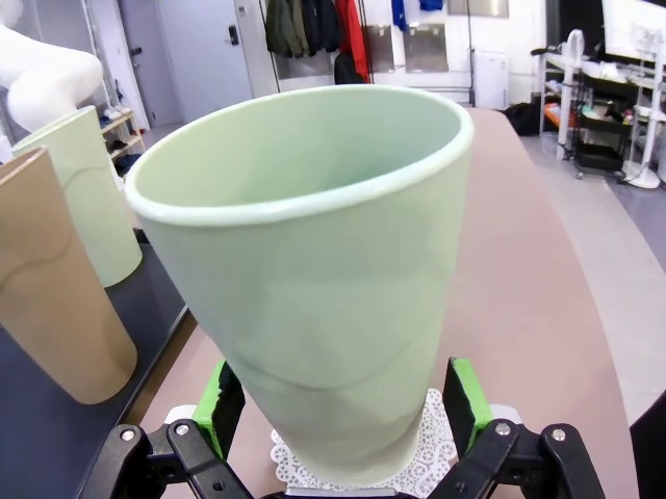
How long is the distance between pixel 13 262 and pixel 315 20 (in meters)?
3.581

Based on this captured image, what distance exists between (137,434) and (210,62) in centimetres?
399.0

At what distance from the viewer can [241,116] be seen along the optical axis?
0.110 meters

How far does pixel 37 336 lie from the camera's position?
0.163 meters

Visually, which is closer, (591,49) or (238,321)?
(238,321)

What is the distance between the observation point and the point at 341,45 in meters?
3.210

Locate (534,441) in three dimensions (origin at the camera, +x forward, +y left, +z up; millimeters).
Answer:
(86, -56, -50)

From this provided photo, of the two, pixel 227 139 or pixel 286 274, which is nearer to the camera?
pixel 286 274

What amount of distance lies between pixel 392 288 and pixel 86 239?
30.8 cm

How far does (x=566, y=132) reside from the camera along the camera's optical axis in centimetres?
215.3

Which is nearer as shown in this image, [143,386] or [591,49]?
[143,386]

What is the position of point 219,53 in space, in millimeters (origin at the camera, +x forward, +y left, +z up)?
(3220, 1141, 2064)

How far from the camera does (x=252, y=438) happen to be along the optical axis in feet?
0.623

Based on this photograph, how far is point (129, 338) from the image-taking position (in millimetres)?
239

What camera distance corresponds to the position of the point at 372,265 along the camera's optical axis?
2.63 inches

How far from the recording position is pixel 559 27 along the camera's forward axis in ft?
8.918

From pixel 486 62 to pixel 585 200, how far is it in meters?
1.880

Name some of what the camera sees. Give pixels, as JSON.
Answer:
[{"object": "white lace-edged coaster", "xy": [437, 457]}]
